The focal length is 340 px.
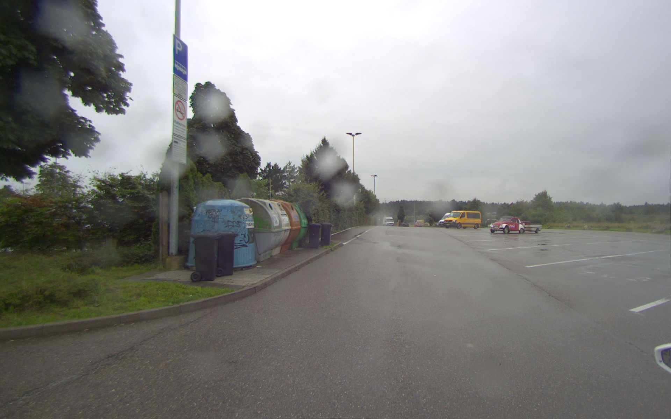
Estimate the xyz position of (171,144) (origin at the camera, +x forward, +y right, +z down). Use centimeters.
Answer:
(804, -390, -152)

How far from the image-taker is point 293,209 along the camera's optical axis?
1214cm

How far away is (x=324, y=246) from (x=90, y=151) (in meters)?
8.06

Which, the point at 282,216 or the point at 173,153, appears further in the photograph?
the point at 282,216

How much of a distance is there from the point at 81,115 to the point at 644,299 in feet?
33.6

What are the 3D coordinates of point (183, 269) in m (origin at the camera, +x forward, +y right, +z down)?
(7.90, -3.56, 1.27)

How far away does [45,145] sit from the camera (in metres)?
6.30

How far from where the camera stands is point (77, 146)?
19.7 ft

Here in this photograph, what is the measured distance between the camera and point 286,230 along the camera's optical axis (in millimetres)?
11284

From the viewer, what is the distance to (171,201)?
8.14 metres

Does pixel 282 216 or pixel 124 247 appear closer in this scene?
pixel 124 247

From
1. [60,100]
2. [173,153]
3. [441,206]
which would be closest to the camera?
[60,100]

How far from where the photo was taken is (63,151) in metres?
6.57

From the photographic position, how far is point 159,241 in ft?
28.1

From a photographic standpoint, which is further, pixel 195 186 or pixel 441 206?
pixel 441 206

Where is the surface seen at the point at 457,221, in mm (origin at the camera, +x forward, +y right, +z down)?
(44322, 15455, 1147)

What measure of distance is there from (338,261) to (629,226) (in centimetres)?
4706

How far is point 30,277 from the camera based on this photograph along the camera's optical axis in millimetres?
5215

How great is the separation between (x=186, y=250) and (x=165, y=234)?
2.21ft

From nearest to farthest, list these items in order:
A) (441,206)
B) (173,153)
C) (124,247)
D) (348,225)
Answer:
(173,153)
(124,247)
(348,225)
(441,206)

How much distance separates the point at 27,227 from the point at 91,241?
159 cm

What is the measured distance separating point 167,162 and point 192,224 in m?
1.93

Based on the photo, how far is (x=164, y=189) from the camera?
28.2 ft
